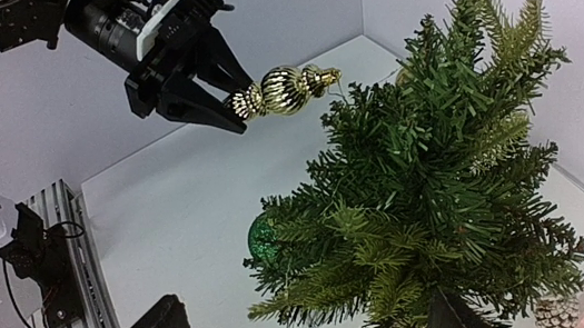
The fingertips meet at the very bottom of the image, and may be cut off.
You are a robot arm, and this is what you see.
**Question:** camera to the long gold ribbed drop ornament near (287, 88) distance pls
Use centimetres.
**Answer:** Somewhere near 28.7 cm.

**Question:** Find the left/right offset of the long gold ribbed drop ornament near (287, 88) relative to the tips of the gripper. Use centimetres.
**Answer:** 1.4 cm to the left, approximately.

